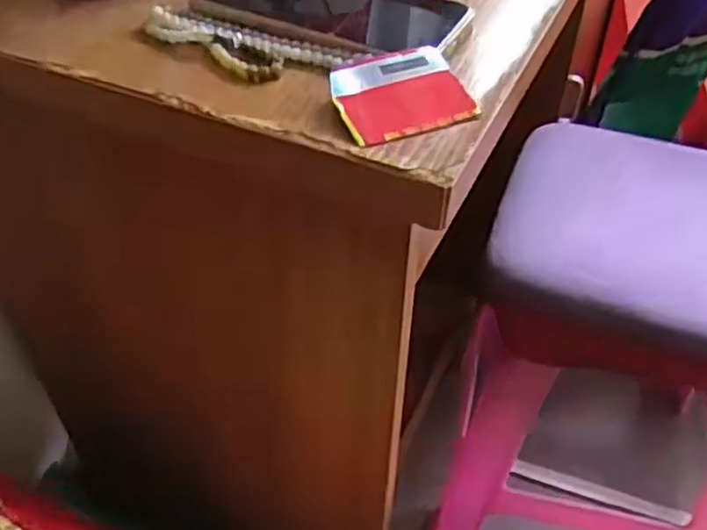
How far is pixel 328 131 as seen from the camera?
0.310 meters

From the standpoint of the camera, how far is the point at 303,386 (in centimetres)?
52.6

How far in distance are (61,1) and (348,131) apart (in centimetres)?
21.4

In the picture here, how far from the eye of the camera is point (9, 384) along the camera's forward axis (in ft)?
2.567

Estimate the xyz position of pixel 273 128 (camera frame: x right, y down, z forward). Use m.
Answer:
(-0.035, -0.061, 0.312)

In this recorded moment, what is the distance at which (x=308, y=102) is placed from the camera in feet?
1.077

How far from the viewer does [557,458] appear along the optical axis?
1.135 meters

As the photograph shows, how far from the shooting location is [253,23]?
14.56 inches

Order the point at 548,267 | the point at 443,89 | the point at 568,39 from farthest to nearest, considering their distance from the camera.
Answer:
the point at 568,39
the point at 548,267
the point at 443,89

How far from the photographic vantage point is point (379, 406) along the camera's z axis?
0.495 metres

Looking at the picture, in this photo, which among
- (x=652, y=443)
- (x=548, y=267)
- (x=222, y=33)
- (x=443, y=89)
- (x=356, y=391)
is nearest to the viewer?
(x=443, y=89)

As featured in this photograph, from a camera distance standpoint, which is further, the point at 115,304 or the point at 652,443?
the point at 652,443

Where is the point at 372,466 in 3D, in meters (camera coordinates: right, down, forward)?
(0.015, 0.159, 0.553)

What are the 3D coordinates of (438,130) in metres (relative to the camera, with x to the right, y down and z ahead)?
(0.038, -0.060, 0.313)

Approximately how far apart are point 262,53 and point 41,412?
627 mm

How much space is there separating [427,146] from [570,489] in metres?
0.787

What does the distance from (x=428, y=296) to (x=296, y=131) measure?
64.9 cm

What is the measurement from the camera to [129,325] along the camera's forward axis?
570mm

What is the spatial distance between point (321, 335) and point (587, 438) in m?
0.770

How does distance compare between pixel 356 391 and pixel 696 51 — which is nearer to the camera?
pixel 356 391

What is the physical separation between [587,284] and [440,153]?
375 millimetres

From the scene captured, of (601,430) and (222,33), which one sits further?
(601,430)

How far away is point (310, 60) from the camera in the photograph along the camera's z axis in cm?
34.9
